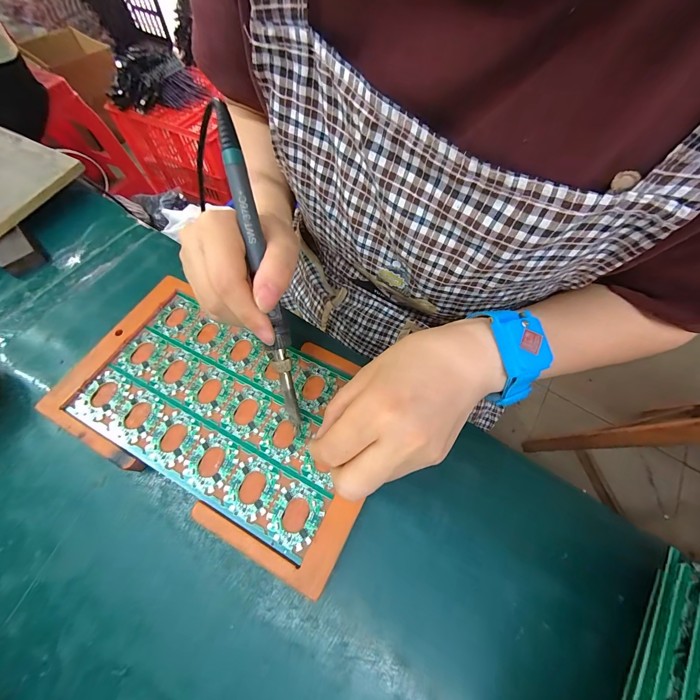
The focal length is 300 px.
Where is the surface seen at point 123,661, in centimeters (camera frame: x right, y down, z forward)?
(-12.7, 17.5, 17.1)

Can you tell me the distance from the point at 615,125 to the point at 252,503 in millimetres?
262

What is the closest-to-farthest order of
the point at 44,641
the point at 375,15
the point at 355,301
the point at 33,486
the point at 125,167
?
the point at 375,15 < the point at 44,641 < the point at 33,486 < the point at 355,301 < the point at 125,167

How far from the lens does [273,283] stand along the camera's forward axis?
0.177 m

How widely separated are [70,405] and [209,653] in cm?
18.9

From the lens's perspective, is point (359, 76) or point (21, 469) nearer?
point (359, 76)

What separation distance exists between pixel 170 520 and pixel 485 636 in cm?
20.9

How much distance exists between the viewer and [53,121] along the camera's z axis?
99.9cm

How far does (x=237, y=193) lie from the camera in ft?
0.586

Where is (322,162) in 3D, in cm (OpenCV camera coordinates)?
(-1.9, -12.7, 20.5)

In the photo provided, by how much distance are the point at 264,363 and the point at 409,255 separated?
136 millimetres

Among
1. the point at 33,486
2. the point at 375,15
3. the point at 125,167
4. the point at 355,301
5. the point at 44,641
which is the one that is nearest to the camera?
the point at 375,15

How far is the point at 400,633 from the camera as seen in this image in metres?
0.179

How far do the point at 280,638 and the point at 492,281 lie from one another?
24.8 centimetres

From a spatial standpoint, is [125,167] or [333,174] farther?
[125,167]

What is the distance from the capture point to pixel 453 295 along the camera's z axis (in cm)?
21.8

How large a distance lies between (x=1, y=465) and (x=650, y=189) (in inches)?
16.32

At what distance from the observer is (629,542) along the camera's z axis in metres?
0.195

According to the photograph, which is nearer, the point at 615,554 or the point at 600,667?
the point at 600,667

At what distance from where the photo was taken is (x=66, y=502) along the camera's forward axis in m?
0.207

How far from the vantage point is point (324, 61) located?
161 mm

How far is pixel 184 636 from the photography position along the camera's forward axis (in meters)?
0.176

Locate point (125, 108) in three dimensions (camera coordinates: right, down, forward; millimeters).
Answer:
(-725, -780, 983)
